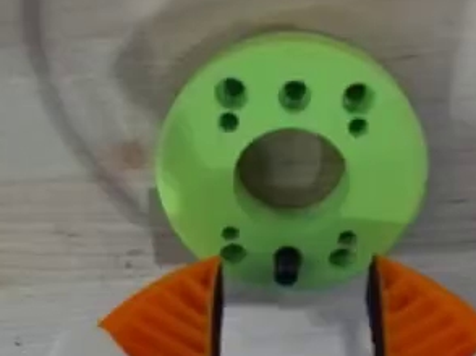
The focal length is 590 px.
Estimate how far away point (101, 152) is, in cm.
21.2
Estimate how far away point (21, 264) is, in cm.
23.6
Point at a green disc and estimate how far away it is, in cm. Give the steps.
Location: (287, 83)
Opposite edges: (197, 256), (383, 70)
Apparent span = sqrt((383 - 197)^2 + (256 - 70)^2) = 263 px
True span: about 8.8 cm
Depth = focal length * true span / apparent span = 590 * 8.8 / 263 = 19.7 cm
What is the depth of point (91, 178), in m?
0.217
